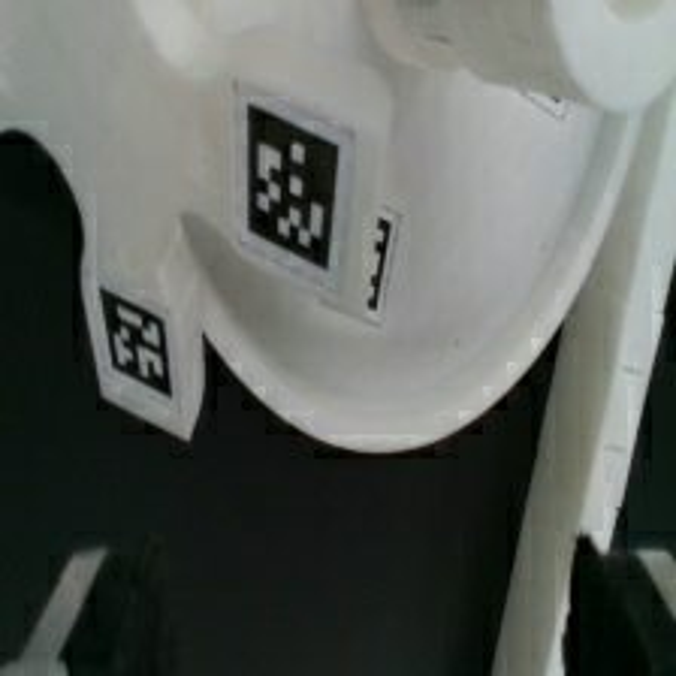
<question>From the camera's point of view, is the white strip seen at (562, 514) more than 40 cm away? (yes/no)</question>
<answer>no</answer>
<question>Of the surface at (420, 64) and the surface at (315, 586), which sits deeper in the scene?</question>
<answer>the surface at (315, 586)</answer>
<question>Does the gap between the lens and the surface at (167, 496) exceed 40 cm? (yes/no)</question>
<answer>no</answer>
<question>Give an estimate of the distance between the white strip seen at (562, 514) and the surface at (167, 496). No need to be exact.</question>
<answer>about 17 cm</answer>
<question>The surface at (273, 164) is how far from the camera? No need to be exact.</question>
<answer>about 10 cm</answer>
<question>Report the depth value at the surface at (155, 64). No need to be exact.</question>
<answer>about 10 cm</answer>
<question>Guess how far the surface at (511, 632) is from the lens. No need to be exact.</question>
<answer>about 23 cm</answer>
